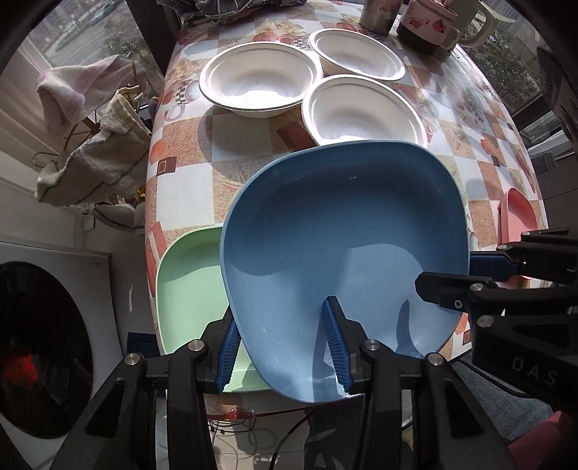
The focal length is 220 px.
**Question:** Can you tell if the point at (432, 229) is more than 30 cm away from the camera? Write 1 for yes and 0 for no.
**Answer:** 0

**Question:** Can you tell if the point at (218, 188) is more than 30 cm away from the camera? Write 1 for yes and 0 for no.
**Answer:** 0

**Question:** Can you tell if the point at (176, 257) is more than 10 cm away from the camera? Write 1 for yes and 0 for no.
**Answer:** 1

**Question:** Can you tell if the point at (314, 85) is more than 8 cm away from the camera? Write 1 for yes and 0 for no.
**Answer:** 1

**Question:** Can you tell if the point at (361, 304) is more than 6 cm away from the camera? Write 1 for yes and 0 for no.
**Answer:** 1

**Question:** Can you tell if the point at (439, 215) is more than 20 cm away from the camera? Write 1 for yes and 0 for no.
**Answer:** 0

